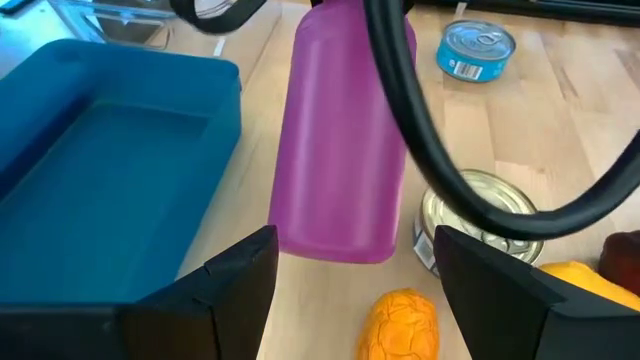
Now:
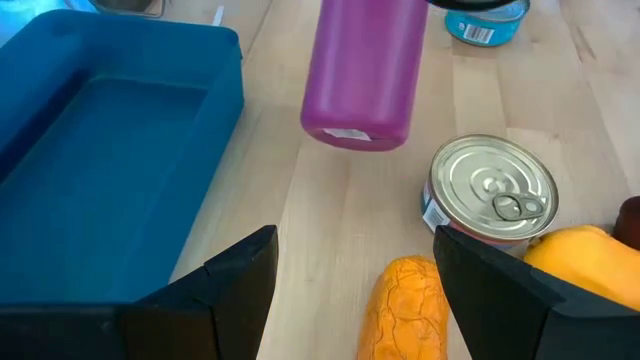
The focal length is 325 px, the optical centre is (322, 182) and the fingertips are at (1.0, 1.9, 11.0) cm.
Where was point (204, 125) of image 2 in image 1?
[204, 153]
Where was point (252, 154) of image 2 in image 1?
[249, 179]
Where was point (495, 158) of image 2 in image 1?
[484, 192]
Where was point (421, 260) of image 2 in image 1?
[412, 294]
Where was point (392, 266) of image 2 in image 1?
[383, 299]
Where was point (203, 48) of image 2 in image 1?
[204, 80]
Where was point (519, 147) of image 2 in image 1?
[507, 182]
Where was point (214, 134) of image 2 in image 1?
[213, 160]
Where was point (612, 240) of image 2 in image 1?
[596, 276]
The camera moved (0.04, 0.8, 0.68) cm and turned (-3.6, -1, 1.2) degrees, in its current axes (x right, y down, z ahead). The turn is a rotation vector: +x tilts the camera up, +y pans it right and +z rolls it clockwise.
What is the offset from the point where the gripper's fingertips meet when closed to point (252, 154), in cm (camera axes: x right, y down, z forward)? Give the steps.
Match in image 1: (249, 179)
Lens distortion: small
With the camera's turn undone = (249, 179) rotated by (3.6, 1, -1.2) degrees = (255, 160)
Disparity in y = 160 - 154 = 6 px, too small to triangulate
Estimated depth ≈ 29.5 cm
Right of the camera = (x - centre x) · depth / focal length = (252 - 322) · 29.5 / 325 = -6.4 cm
Down from the camera = (y - centre y) · depth / focal length = (154 - 182) · 29.5 / 325 = -2.5 cm
Offset = (right, down, depth) - fingertips = (-6.4, -2.5, 29.5) - (1.0, 1.9, 11.0) = (-7.4, -4.4, 18.5) cm
Would closing now pinch that exact spot? no
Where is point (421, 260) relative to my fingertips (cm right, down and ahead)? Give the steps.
Match in image 1: (412, 294)
Lens distortion: small
With the camera's turn undone = (412, 294) rotated by (3.6, 1, -1.2) degrees = (418, 270)
Disparity in y = 270 - 260 = 10 px
Pixels from centre = 270 - 182 = 88 px
Depth = (focal length · move down - pixels from centre · move ahead) / disparity = (325 · 0.8 - 88 · 0.68) / 10 = (260 - 59.84) / 10 = 200.16 / 10 = 20.0 cm
Right of the camera = (x - centre x) · depth / focal length = (421 - 322) · 20.0 / 325 = 6.1 cm
Down from the camera = (y - centre y) · depth / focal length = (260 - 182) · 20.0 / 325 = 4.8 cm
Offset = (right, down, depth) - fingertips = (6.1, 4.8, 20.0) - (1.0, 1.9, 11.0) = (5.1, 2.9, 9.0) cm
Would closing now pinch that exact spot? no
